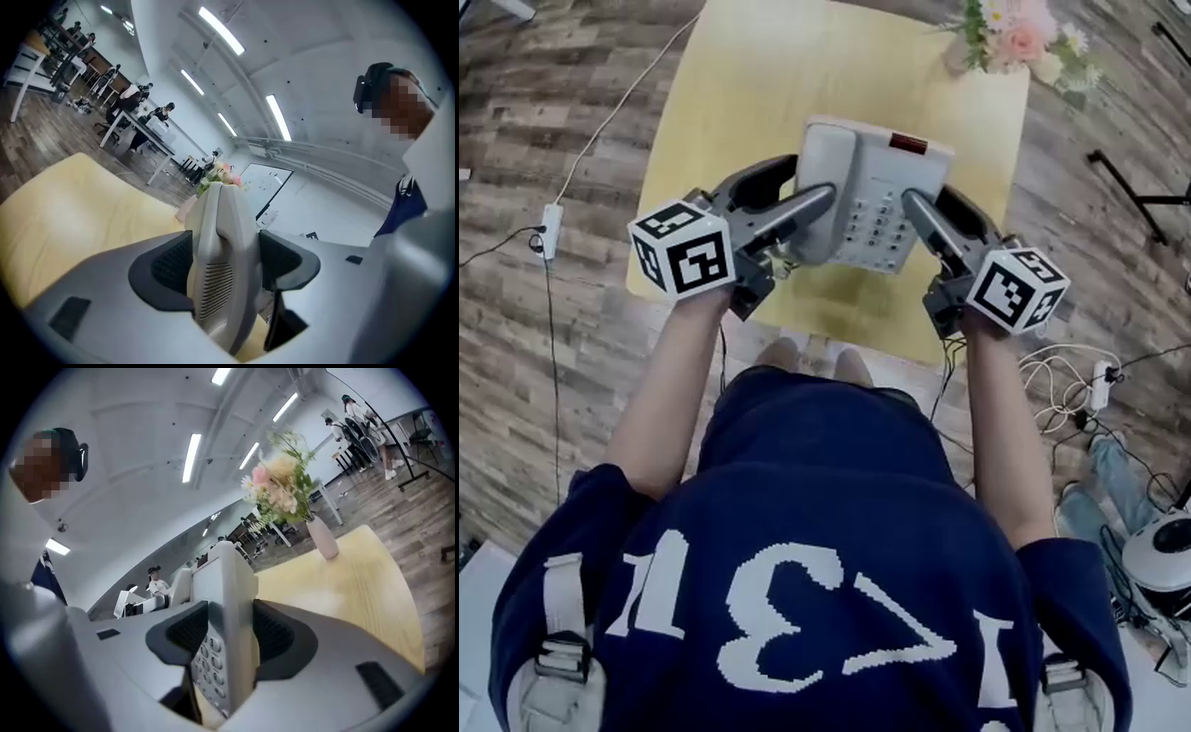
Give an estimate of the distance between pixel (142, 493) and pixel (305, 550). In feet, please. About 14.1 feet
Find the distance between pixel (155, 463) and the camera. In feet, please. About 6.6 feet
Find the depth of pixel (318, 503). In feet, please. About 9.0 feet
